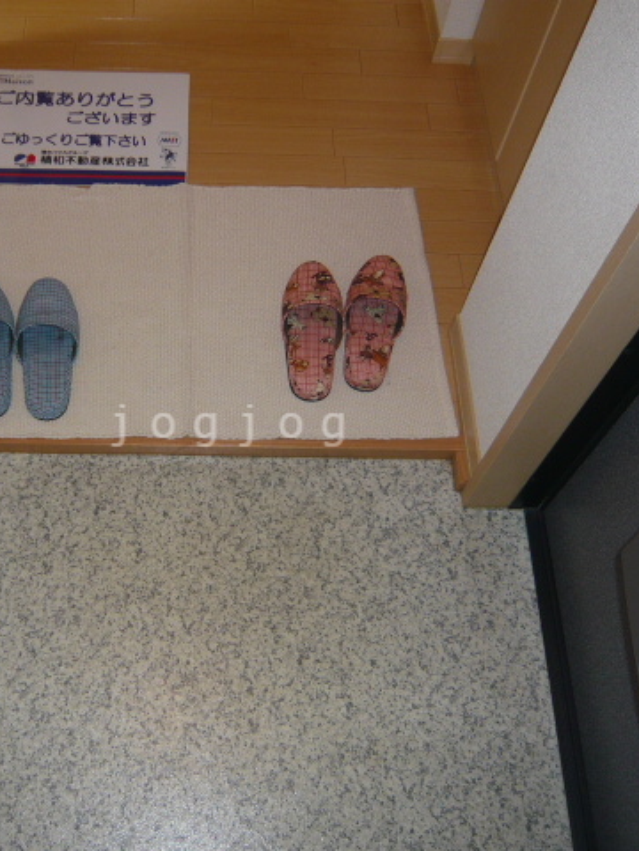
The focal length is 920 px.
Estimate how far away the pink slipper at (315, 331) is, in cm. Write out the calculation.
Edge pixels: (312, 260), (312, 402)
Actual size across the line of sight ~ 22.5 cm
Size in the image = 402 - 260 = 142 px
Depth = focal length * actual size / size in the image = 920 * 22.5 / 142 = 145.8 cm
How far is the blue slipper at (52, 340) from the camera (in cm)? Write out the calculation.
Edge pixels: (48, 277), (48, 421)
Actual size across the line of sight ~ 22.3 cm
Size in the image = 421 - 277 = 144 px
Depth = focal length * actual size / size in the image = 920 * 22.3 / 144 = 142.5 cm
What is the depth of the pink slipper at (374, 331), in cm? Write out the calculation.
Edge pixels: (380, 255), (369, 392)
Actual size across the line of sight ~ 22.0 cm
Size in the image = sqrt((380 - 369)**2 + (392 - 255)**2) = 137 px
Depth = focal length * actual size / size in the image = 920 * 22.0 / 137 = 147.7 cm
